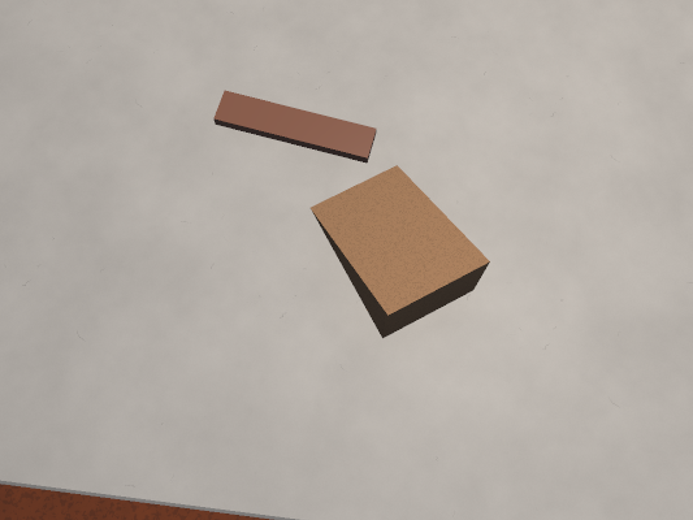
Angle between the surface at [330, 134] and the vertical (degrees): 90
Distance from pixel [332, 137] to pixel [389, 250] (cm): 11.0
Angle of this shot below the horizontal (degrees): 72
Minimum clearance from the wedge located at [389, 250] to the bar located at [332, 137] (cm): 1.2
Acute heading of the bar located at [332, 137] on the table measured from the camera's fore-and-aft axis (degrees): 76
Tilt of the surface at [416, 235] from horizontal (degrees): 31
